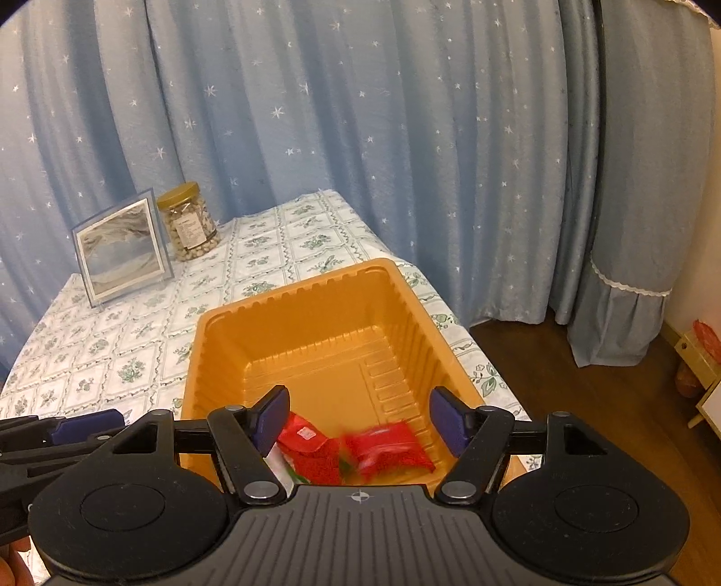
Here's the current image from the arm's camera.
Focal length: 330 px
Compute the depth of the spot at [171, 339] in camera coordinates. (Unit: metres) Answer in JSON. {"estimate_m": 0.409}
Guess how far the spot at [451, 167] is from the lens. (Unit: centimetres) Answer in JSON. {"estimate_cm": 78.8}
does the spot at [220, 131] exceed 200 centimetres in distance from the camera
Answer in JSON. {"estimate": false}
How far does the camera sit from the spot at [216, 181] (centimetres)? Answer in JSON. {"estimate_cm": 71.4}
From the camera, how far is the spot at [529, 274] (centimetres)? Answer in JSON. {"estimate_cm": 117.6}
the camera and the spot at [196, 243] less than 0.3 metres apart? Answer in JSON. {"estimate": false}
